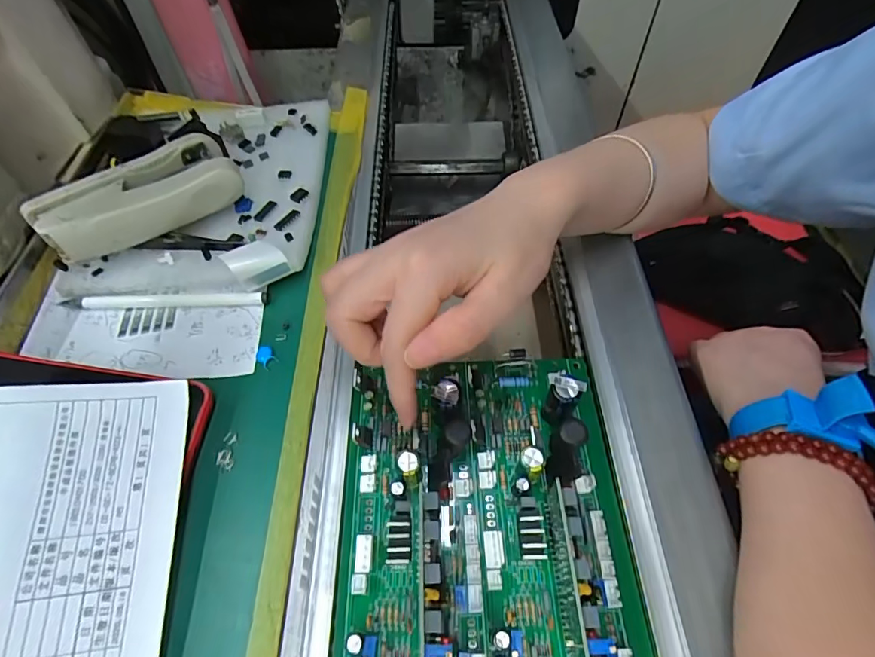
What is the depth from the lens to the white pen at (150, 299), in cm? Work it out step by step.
Edge pixels: (58, 303), (266, 298)
Real span across the line of sight: about 12.9 cm
Span in the image = sqrt((266 - 58)^2 + (303 - 298)^2) = 208 px
Focal length: about 470 px
Distance = focal length * real span / span in the image = 470 * 12.9 / 208 = 29.1 cm
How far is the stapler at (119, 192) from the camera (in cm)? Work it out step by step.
Edge pixels: (42, 239), (232, 160)
Real span across the line of sight: about 12.9 cm
Span in the image = sqrt((232 - 42)^2 + (239 - 160)^2) = 206 px
Distance = focal length * real span / span in the image = 470 * 12.9 / 206 = 29.4 cm
